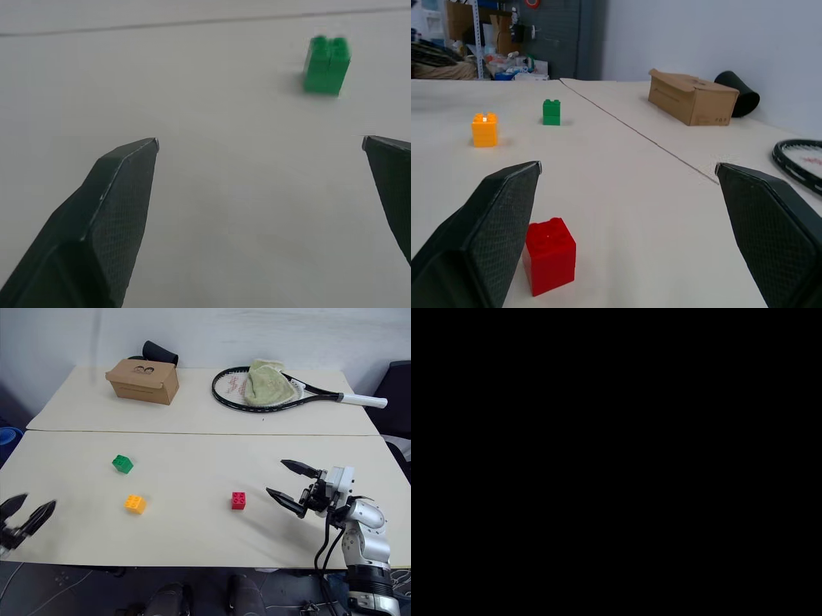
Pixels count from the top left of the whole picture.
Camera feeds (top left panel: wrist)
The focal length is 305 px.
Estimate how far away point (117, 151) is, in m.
0.080
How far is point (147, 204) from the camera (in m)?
0.087
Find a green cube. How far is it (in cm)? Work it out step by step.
Location: (325, 64)
Opposite edges: (323, 95), (330, 37)
Apparent size = √((330 − 323)² + (95 − 37)²) = 58 px
True size ≈ 4.5 cm
Distance from the camera = focal length × true size / apparent size = 305 × 4.5 / 58 = 23.7 cm
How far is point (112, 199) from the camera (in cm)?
6.5
